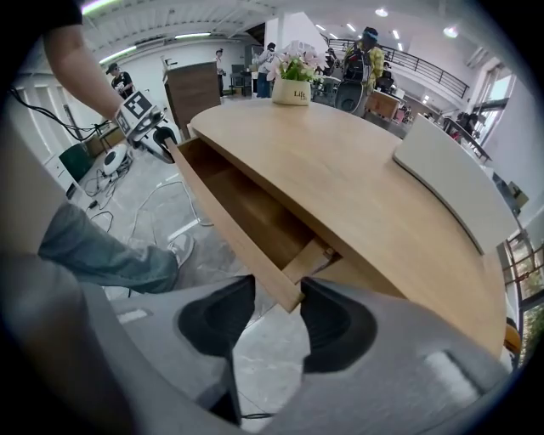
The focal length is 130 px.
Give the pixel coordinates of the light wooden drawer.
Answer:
(243, 207)

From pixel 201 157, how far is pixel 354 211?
0.353 m

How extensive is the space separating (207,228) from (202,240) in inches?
2.54

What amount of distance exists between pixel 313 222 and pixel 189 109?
158.8cm

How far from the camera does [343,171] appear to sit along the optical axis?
0.123 meters

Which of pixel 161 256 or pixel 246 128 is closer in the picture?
pixel 246 128

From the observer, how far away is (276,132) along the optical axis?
0.174 meters

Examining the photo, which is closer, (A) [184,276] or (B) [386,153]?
(B) [386,153]

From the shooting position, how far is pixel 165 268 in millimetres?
355

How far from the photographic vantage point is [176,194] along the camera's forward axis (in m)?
0.706

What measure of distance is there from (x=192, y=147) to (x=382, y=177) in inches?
14.67

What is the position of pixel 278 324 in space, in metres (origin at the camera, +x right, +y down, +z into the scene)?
(0.014, 0.393, 0.372)

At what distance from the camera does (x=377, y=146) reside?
18.4cm

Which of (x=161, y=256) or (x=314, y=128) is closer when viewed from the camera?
(x=314, y=128)

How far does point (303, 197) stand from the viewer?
0.098 meters

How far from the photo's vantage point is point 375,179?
4.71 inches

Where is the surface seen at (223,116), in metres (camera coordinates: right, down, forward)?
(-0.111, -0.210, 0.230)

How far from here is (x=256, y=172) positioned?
0.115 meters
